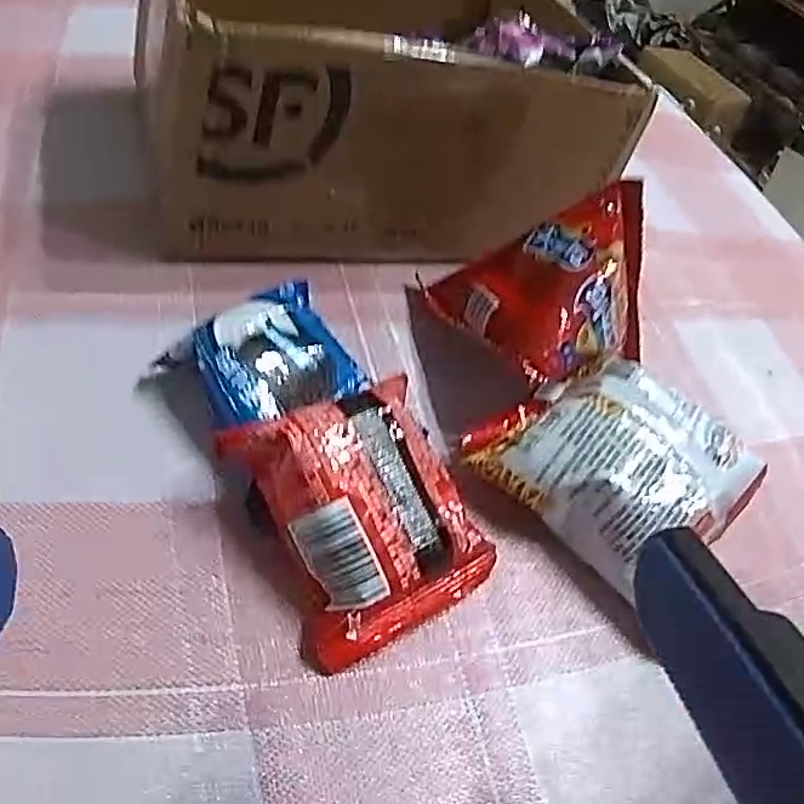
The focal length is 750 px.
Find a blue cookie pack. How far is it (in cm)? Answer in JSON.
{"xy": [268, 353], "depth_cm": 24.9}
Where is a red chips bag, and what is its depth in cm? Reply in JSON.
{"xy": [547, 292], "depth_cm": 26.5}
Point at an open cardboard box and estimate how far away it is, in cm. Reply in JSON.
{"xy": [395, 135], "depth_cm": 28.8}
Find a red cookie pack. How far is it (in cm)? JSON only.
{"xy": [365, 517], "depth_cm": 20.6}
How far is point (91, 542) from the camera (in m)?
0.219
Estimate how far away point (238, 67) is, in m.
0.259
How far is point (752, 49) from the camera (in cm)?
157.2
